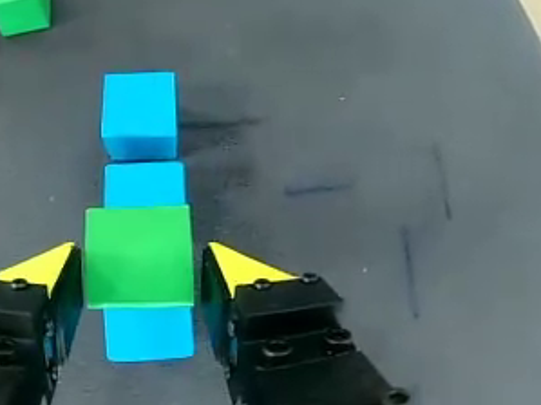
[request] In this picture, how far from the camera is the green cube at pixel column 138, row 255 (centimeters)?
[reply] 10.1 centimeters.
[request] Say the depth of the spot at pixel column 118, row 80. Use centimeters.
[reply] The depth is 14.4 centimeters.
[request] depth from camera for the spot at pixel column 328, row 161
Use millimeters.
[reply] That's 187 millimeters.
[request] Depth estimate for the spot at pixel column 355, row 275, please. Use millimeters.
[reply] The spot at pixel column 355, row 275 sits about 176 millimeters away.
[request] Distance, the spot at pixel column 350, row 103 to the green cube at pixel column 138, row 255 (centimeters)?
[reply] Just about 14.2 centimeters.
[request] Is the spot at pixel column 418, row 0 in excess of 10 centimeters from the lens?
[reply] Yes
